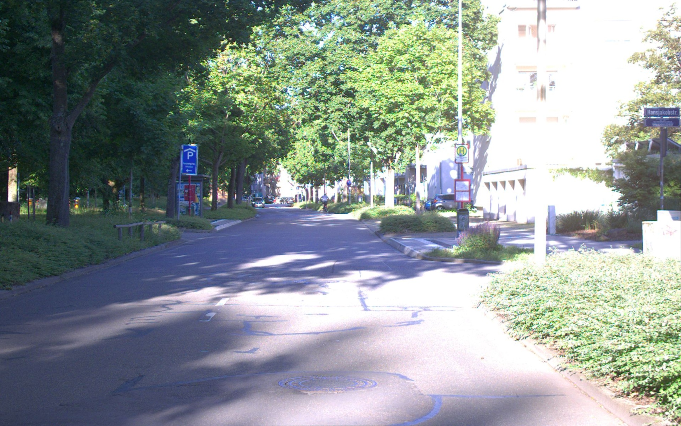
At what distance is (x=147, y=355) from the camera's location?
452 inches

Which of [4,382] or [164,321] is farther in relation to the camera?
[164,321]

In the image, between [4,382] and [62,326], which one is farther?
[62,326]

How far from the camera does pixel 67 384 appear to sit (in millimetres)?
9875

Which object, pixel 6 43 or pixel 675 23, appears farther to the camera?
pixel 675 23

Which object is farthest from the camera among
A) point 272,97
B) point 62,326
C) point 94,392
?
point 272,97

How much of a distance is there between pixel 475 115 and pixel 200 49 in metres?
17.7

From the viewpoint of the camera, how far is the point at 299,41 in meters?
67.1

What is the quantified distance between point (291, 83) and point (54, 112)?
39.6 meters

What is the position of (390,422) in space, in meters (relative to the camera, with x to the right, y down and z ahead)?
(0.35, 1.42, 8.10)

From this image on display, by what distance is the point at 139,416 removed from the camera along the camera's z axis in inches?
331

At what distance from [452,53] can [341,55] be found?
20.1 meters

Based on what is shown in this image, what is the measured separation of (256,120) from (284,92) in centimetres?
319

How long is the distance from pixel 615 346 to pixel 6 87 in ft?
90.7

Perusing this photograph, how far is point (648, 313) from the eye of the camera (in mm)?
8788

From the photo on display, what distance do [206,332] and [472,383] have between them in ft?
14.5

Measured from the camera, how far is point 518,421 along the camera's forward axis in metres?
8.24

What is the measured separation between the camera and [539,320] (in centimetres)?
1221

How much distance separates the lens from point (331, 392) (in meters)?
9.25

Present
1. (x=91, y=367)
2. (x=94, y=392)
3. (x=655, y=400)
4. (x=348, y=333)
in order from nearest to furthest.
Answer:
1. (x=655, y=400)
2. (x=94, y=392)
3. (x=91, y=367)
4. (x=348, y=333)

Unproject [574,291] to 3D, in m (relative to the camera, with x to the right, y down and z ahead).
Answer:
(2.38, 0.83, 12.24)

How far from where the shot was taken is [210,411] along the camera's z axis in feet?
27.8

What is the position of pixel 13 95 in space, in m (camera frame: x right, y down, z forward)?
(-9.37, -3.24, 35.09)
